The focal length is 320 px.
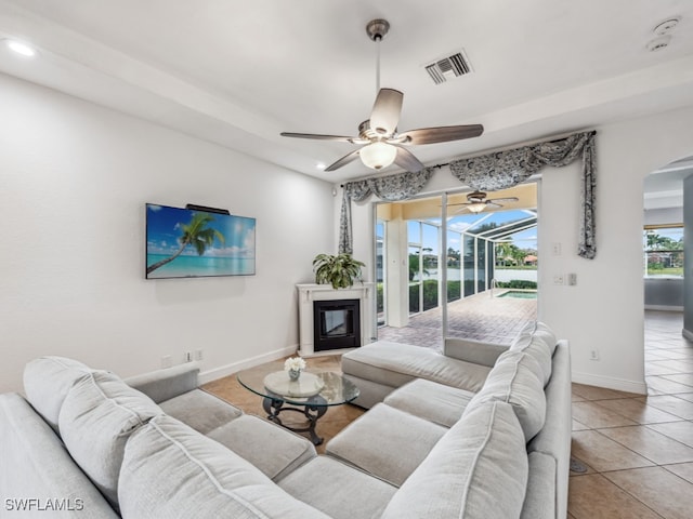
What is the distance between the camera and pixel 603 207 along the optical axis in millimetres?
3236

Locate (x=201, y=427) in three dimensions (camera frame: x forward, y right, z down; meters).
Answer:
(1.68, -0.76, 0.89)

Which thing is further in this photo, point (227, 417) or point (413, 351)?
point (413, 351)

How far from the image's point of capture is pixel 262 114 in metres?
3.31

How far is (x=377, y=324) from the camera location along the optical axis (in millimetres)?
5117

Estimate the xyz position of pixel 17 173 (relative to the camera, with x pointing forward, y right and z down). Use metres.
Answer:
(2.35, -2.42, -0.63)

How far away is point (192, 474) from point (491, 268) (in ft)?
14.5

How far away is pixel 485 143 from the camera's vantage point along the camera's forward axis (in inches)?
143

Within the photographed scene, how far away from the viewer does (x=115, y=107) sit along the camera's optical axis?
110 inches

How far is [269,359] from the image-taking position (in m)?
4.17

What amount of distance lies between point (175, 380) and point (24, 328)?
4.47ft

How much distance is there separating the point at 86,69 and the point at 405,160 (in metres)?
2.41

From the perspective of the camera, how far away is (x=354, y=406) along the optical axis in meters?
2.83

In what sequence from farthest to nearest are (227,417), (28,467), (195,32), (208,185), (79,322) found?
(208,185) > (79,322) > (195,32) > (227,417) > (28,467)

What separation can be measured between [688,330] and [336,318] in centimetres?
566

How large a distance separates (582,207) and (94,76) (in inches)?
175

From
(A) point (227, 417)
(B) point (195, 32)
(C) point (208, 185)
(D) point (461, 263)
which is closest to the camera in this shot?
(A) point (227, 417)

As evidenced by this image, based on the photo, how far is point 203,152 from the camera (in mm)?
3486

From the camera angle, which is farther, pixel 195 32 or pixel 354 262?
pixel 354 262

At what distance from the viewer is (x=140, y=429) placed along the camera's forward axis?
0.91 m

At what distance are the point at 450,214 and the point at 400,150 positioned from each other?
225 cm

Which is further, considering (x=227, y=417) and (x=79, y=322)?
(x=79, y=322)

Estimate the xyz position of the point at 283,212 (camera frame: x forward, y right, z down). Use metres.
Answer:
(4.41, -0.87, -0.65)
